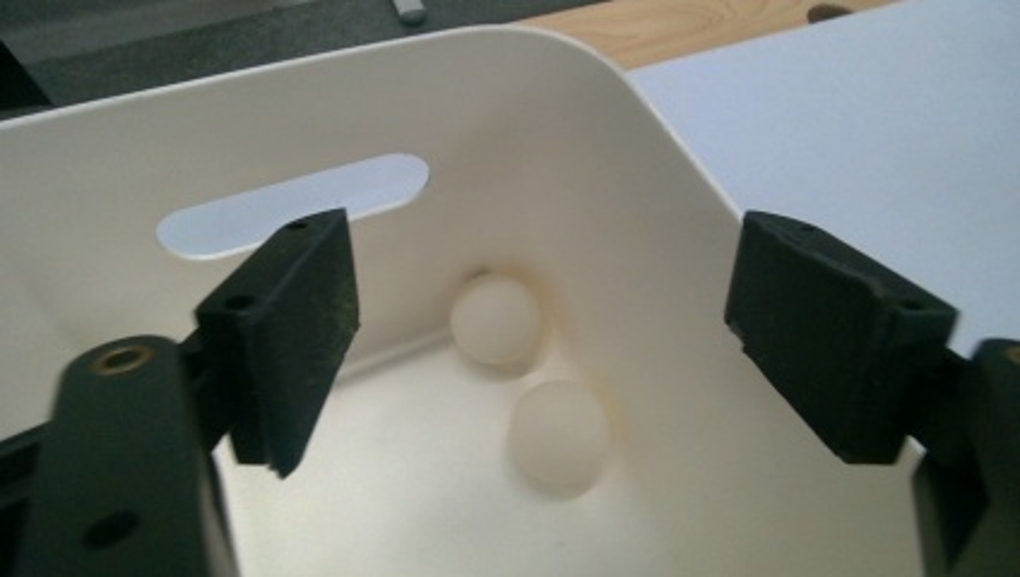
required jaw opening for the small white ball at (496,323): 4.2 centimetres
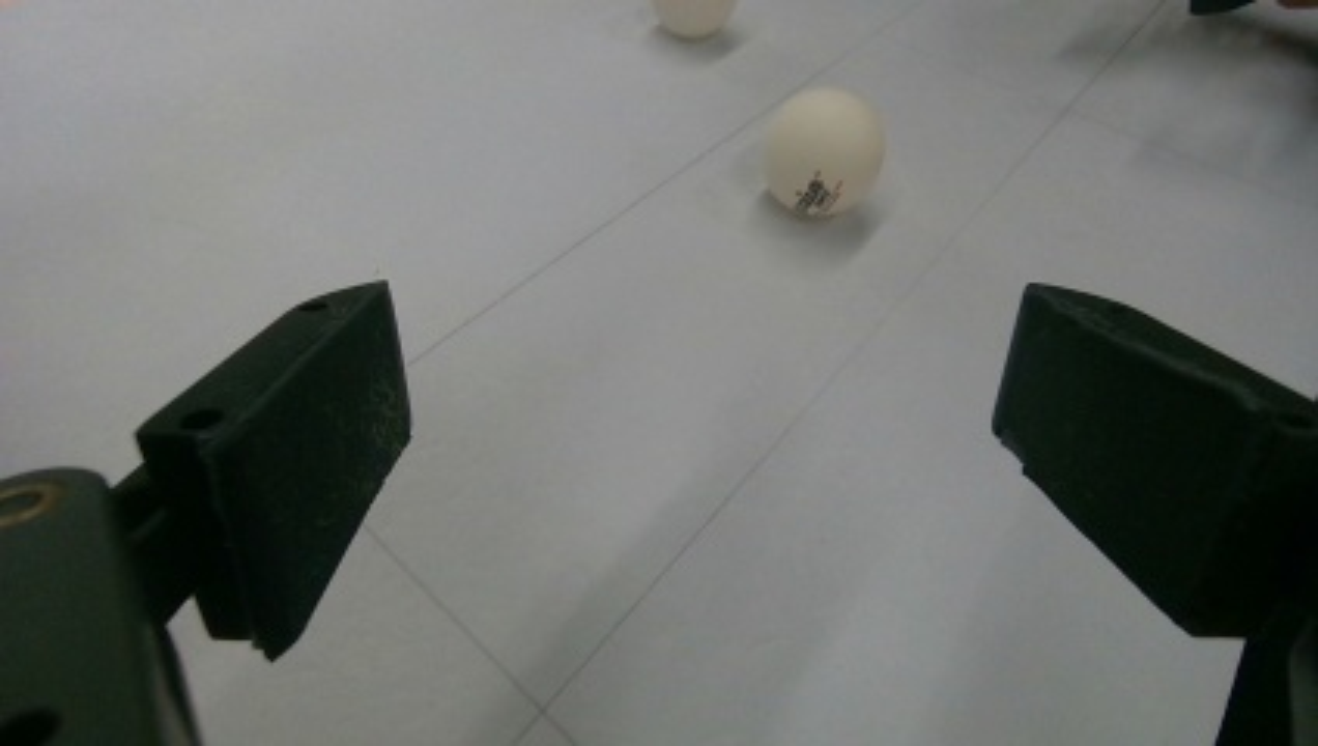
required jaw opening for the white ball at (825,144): 3.7 centimetres
